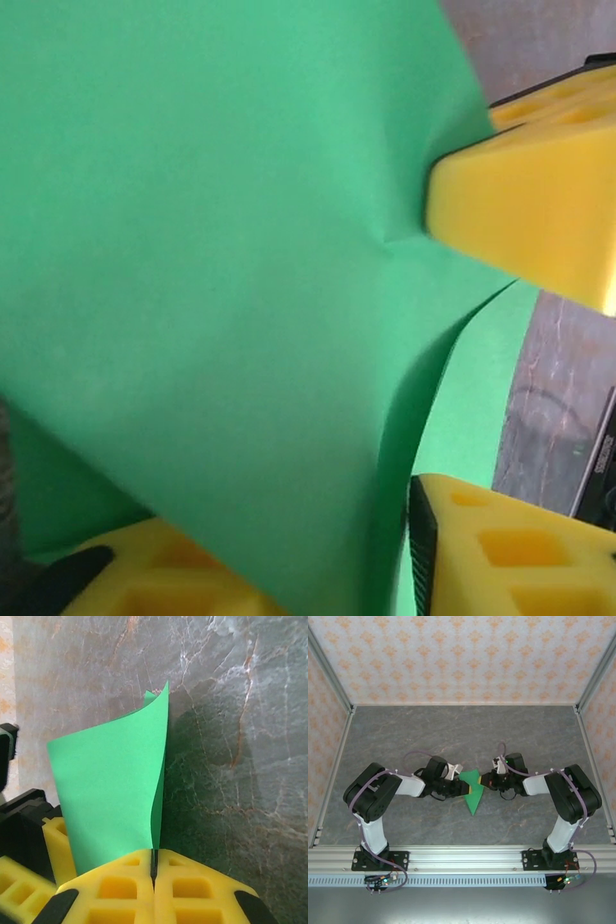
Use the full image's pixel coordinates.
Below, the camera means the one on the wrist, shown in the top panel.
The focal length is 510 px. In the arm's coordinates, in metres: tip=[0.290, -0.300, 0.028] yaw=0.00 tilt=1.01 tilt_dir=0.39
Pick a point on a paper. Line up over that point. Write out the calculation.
Paper: at (204, 258)
Going straight down, the gripper lands at: (358, 495)
Offset right in the picture ≈ -0.026 m
Offset up in the picture ≈ 0.045 m
Picture right, in the arm's axes = (cos(yaw), sin(yaw)) = (cos(0.00), sin(0.00)) = (1.000, 0.000)
Picture up, in the arm's axes = (-sin(yaw), cos(yaw)) = (0.000, 1.000)
Move = offset right × picture right + offset up × picture up = -0.026 × (1.000, 0.000) + 0.045 × (0.000, 1.000) = (-0.026, 0.045) m
Goal = tip + move = (0.290, -0.300) + (-0.026, 0.045) = (0.264, -0.255) m
Distance to move = √((-0.026)² + 0.045²) = 0.052 m
Lined up before the move (within 0.02 m)? 0.052 ≥ 0.02, so no
